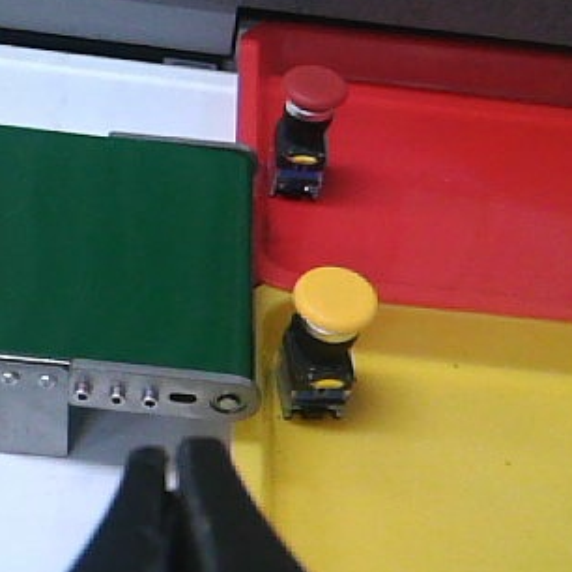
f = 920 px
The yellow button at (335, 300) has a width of 36 mm.
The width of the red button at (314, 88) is 35 mm.
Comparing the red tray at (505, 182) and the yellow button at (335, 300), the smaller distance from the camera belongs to the yellow button.
